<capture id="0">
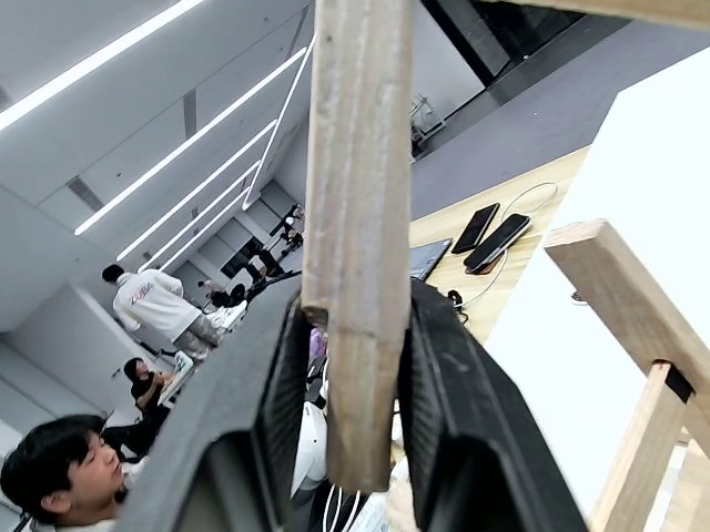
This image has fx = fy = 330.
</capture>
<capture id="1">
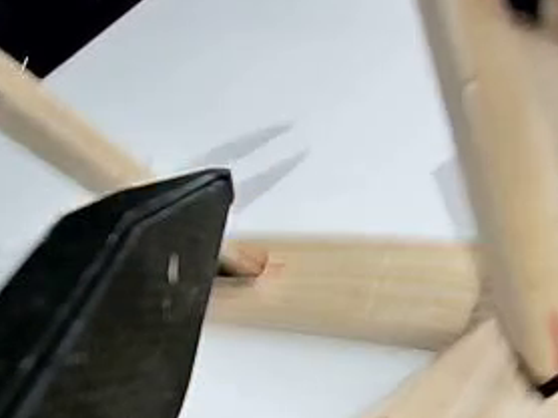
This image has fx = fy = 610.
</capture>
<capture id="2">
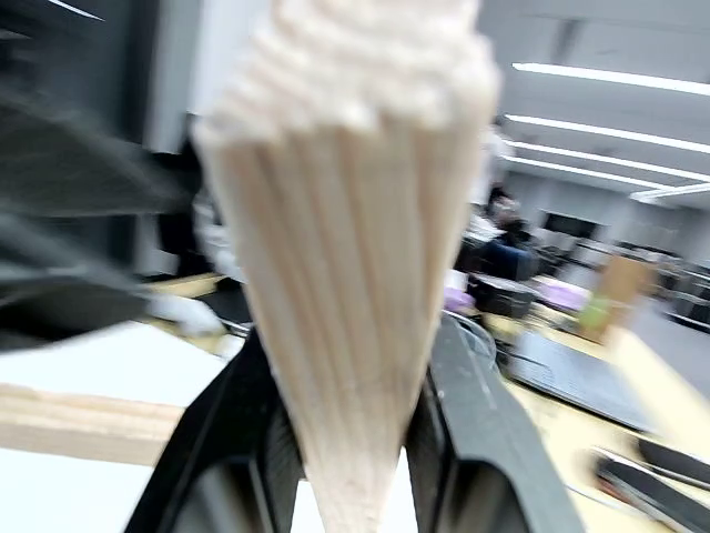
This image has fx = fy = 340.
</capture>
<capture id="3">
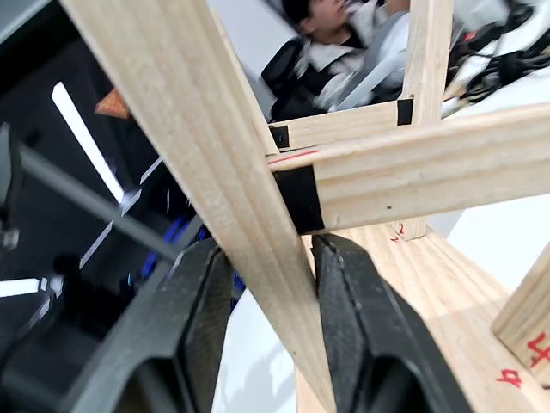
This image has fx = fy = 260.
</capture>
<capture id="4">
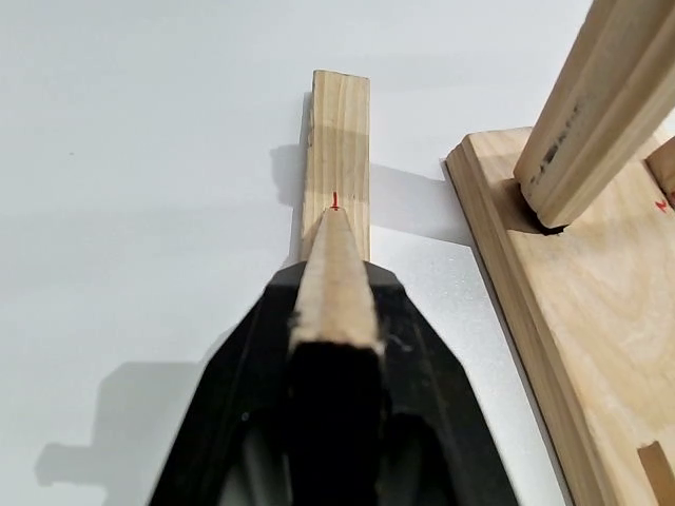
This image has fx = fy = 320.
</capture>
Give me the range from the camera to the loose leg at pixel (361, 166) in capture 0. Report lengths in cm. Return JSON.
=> {"value_cm": 7.0}
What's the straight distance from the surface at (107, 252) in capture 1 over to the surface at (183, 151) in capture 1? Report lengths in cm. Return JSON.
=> {"value_cm": 32.5}
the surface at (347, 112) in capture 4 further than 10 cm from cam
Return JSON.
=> {"value": true}
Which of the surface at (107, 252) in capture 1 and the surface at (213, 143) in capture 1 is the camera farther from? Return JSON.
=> {"value": "surface at (213, 143) in capture 1"}
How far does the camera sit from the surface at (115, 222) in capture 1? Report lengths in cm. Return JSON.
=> {"value_cm": 7.8}
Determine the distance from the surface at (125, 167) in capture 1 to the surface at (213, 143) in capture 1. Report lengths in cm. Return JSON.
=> {"value_cm": 13.2}
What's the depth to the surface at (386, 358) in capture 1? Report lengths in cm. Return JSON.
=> {"value_cm": 22.0}
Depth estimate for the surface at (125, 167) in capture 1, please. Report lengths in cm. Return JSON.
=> {"value_cm": 25.3}
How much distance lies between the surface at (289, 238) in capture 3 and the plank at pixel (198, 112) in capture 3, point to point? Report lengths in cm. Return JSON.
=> {"value_cm": 4.4}
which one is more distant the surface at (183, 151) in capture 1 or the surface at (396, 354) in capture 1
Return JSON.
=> {"value": "surface at (183, 151) in capture 1"}
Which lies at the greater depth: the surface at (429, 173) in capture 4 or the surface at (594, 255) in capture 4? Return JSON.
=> {"value": "surface at (429, 173) in capture 4"}
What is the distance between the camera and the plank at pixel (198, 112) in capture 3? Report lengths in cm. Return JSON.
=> {"value_cm": 6.8}
